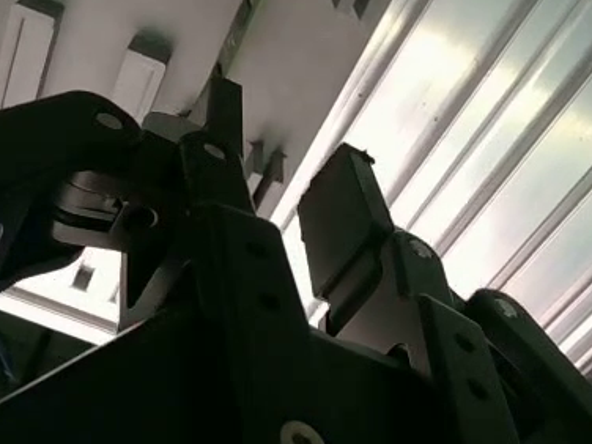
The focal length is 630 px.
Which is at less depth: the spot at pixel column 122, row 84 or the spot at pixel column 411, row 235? The spot at pixel column 411, row 235.
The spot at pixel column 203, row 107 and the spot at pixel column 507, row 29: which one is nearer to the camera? The spot at pixel column 203, row 107.
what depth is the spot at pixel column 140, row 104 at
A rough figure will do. 10 inches.
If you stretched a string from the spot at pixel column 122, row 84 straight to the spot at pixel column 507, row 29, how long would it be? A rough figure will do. 6 inches.
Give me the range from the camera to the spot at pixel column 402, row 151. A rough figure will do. 12 inches.
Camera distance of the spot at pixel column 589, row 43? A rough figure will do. 10 inches.
